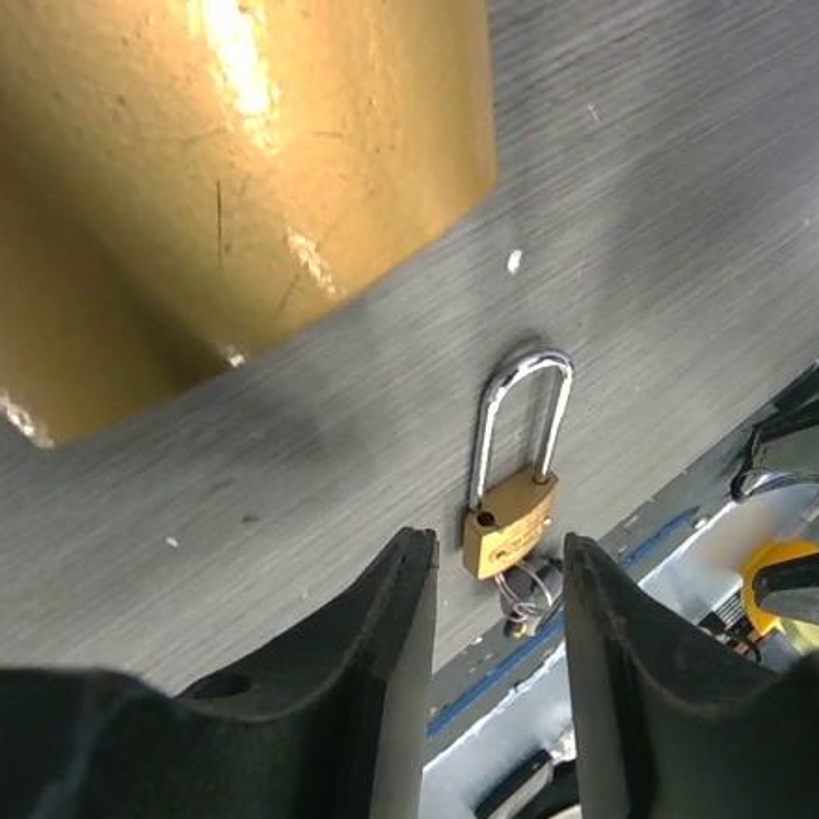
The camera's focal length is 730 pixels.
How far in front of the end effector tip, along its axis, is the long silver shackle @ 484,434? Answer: approx. 1.3 inches
